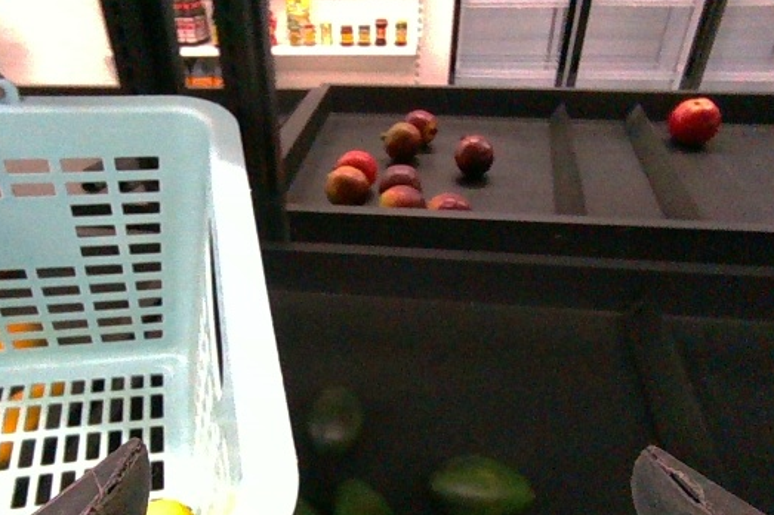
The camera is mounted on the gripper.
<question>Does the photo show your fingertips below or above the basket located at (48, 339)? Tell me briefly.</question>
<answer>The fingertips appear below the basket located at (48, 339) in the photo.</answer>
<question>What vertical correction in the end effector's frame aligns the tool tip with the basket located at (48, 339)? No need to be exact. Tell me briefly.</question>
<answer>Move 15 cm down.</answer>
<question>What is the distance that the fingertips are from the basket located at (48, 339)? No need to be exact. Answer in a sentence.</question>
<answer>From the fingertips, the distance to the basket located at (48, 339) comes to 39 cm.</answer>
